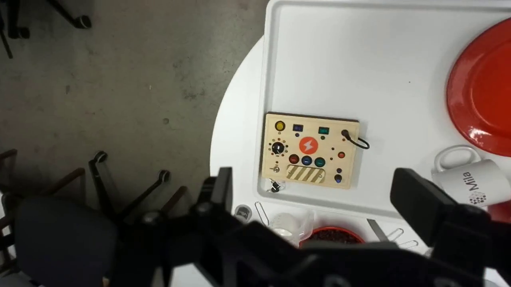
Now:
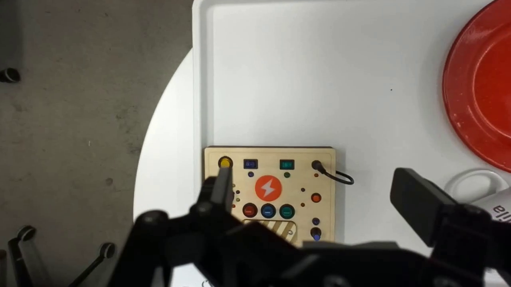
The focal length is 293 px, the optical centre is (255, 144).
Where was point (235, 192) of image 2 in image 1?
[285, 146]
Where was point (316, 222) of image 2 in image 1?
[339, 171]
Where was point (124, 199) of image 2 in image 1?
[178, 137]
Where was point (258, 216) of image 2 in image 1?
[299, 163]
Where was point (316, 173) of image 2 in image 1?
[343, 139]
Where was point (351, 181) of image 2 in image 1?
[367, 147]
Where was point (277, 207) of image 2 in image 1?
[313, 158]
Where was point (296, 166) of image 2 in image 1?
[329, 132]
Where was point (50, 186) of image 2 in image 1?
[118, 120]
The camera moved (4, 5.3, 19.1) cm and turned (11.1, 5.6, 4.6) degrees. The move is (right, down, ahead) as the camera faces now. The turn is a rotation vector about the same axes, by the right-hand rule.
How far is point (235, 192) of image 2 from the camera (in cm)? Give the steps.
Match in image 1: (285, 146)
Lens distortion: small
With the camera's turn undone = (285, 146) rotated by (-11.1, -5.6, -4.6) degrees = (259, 202)
Disparity in x = 259 − 235 = 24 px
Pixels from centre = 259 − 255 = 4 px
Depth = (focal length × move right − pixels from centre × move ahead) / disparity = (293 × 4 − 4 × 19.1) / 24 = (1172 − 76.4) / 24 = 1095.6 / 24 = 45.6 cm
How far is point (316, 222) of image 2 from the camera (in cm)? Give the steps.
Match in image 1: (339, 171)
Lens distortion: small
With the camera's turn undone = (339, 171) rotated by (-11.1, -5.6, -4.6) degrees = (315, 223)
Disparity in x = 315 − 316 = -1 px, too small to triangulate
Depth by eye ≈ 43.8 cm
